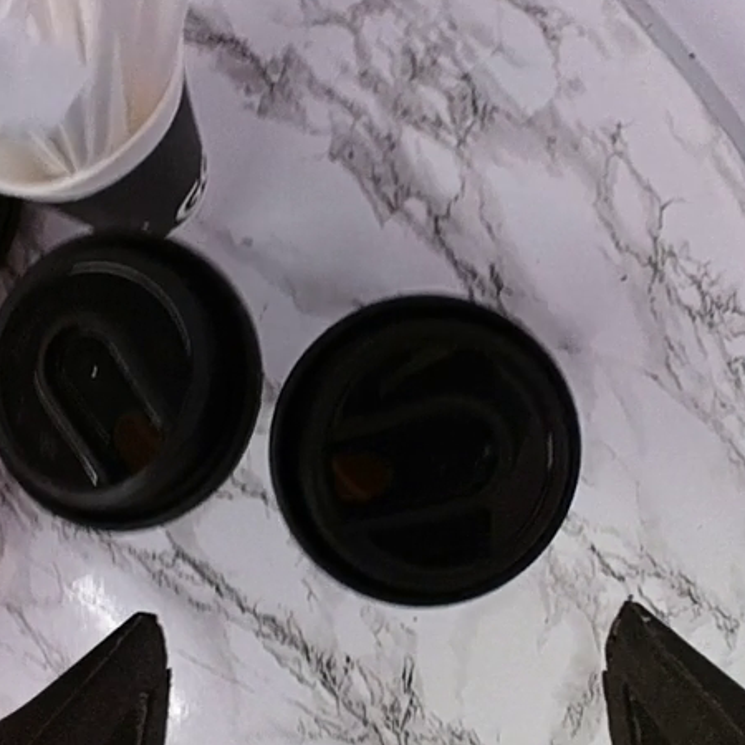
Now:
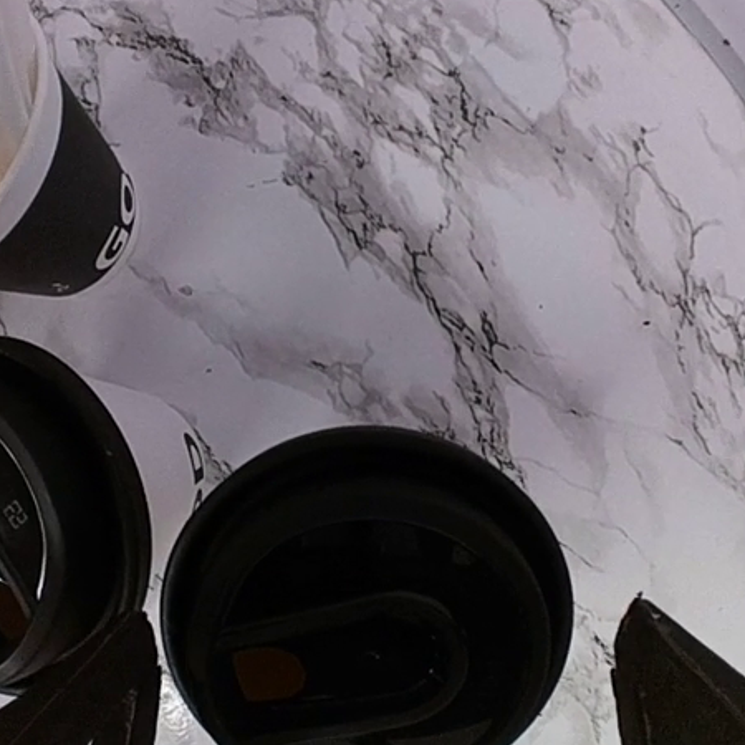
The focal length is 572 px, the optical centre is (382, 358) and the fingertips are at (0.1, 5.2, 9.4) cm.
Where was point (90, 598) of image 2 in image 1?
[212, 434]
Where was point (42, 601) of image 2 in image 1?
[178, 424]
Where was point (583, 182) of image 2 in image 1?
[570, 166]
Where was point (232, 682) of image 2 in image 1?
[330, 488]
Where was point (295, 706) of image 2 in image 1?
[380, 504]
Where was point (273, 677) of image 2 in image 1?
[365, 476]
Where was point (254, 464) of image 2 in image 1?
[349, 323]
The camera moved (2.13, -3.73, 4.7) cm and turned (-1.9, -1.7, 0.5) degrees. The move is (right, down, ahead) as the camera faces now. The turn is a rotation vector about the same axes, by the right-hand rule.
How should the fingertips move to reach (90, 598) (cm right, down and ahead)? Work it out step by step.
Match in image 1: (212, 434)
Lens distortion: too large to triangulate
Depth ~ 9.8 cm
Right of the camera ~ -5.9 cm
Down from the camera ~ 4.8 cm
From the fingertips = (right, down, depth) - fingertips = (-5.9, 4.8, 9.8) - (0.1, 5.2, 9.4) = (-6.0, -0.4, 0.4) cm
Between the fingers? no
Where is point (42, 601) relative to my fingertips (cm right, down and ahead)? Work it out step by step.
Match in image 1: (178, 424)
Lens distortion: too large to triangulate
Depth ~ 9.3 cm
Right of the camera ~ -6.8 cm
Down from the camera ~ 4.8 cm
From the fingertips = (right, down, depth) - fingertips = (-6.8, 4.8, 9.3) - (0.1, 5.2, 9.4) = (-6.9, -0.4, -0.1) cm
Between the fingers? no
